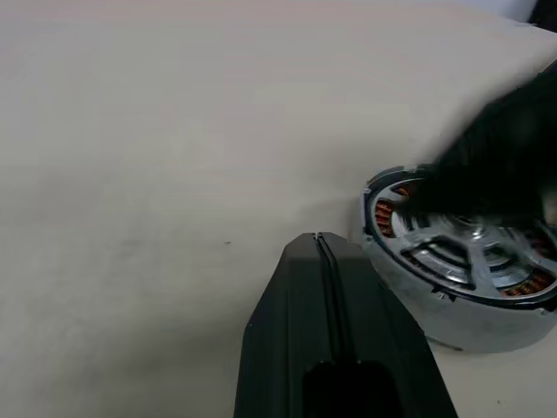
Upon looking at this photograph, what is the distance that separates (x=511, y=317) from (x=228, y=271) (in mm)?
107

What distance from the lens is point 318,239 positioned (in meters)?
0.089

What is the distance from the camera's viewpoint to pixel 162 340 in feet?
0.433

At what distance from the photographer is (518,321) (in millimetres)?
125

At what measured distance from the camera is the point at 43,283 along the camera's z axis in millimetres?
149

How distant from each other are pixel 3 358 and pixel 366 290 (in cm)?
12.6

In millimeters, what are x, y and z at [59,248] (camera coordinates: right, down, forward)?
(-96, 17, 163)

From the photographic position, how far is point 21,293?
14.4 cm

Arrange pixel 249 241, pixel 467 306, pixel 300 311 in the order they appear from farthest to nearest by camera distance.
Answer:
pixel 249 241, pixel 467 306, pixel 300 311

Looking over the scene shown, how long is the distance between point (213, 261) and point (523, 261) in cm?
12.4

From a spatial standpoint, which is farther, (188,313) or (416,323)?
(188,313)

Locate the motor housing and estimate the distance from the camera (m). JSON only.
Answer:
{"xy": [469, 271], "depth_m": 0.136}

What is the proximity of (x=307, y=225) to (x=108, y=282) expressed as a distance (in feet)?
0.304

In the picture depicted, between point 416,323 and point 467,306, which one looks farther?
point 467,306

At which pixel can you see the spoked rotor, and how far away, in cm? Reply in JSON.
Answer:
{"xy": [480, 250], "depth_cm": 14.3}

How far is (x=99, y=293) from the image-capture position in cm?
14.7

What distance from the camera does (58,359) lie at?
0.125m

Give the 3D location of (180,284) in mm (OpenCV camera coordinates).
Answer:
(-40, 31, 153)

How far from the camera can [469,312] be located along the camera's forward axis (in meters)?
0.126
